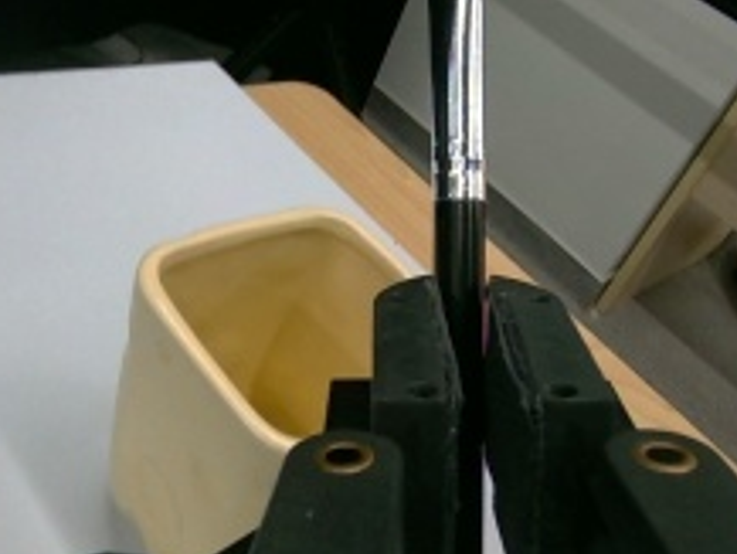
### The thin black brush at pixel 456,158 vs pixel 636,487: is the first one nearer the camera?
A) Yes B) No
B)

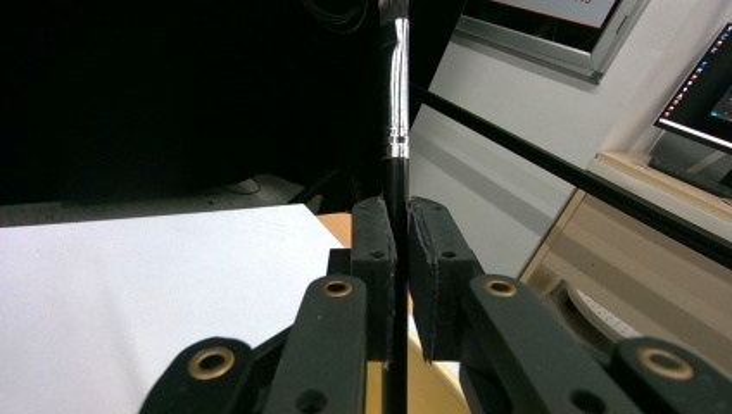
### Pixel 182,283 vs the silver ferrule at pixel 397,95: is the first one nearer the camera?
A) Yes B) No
B)

